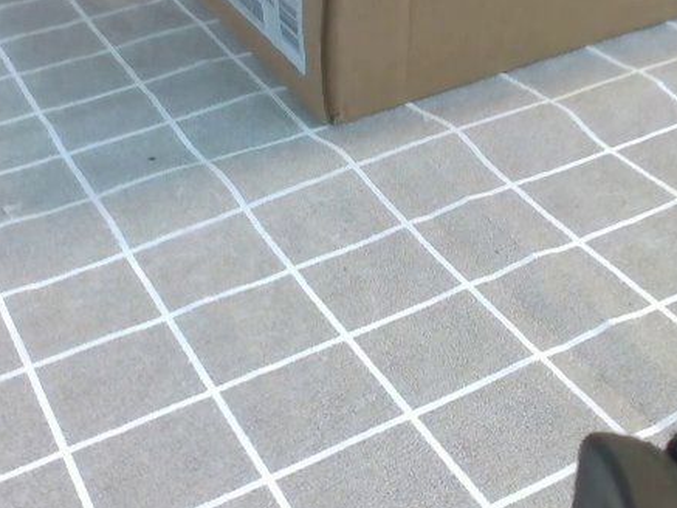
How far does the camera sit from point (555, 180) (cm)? 37.4 centimeters
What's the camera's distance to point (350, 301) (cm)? 32.3 centimeters
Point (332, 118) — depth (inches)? 15.9 inches
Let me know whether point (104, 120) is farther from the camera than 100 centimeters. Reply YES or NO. NO
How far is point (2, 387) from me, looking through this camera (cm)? 29.4 centimeters
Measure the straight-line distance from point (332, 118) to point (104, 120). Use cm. 10.0 centimeters
